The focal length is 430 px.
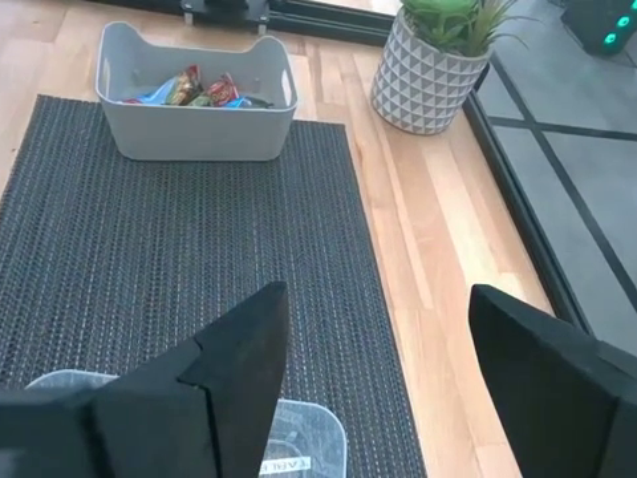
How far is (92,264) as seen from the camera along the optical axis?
39.2 centimetres

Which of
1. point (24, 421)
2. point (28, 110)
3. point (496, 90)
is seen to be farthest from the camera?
point (496, 90)

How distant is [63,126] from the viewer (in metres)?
0.476

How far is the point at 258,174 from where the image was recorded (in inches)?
19.58

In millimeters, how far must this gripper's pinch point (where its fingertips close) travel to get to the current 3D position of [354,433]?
286

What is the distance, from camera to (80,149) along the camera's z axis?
0.464 metres

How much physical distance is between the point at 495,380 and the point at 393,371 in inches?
12.56

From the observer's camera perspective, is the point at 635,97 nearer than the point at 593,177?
No

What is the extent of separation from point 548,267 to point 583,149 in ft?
6.960

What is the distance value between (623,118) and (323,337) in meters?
2.960

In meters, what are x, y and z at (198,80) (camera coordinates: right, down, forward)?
(-0.145, -0.192, 0.527)

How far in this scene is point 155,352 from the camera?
14.19 inches

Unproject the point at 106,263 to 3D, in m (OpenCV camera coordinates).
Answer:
(-0.190, 0.022, 0.396)

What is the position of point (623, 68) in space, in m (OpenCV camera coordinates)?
(2.193, -1.227, 2.971)

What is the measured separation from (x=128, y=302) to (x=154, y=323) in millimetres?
31

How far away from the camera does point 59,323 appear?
0.357m

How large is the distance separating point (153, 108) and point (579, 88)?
3014 mm

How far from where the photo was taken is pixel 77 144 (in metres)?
0.466

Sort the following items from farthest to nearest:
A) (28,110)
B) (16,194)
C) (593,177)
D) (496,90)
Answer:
(496,90)
(593,177)
(28,110)
(16,194)

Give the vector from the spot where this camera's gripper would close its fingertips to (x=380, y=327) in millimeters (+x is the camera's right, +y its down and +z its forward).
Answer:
(45, 68, 308)

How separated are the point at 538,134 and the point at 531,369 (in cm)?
245.9

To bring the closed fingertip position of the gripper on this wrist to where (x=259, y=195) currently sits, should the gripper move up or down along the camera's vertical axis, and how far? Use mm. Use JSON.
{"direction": "up", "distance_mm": 65}

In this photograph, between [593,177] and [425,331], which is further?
[593,177]

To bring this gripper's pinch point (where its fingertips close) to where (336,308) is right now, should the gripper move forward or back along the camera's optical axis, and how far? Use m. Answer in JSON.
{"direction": "forward", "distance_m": 0.311}

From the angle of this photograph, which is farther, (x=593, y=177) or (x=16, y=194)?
(x=593, y=177)

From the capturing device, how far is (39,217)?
1.339ft

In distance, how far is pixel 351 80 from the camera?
645 millimetres
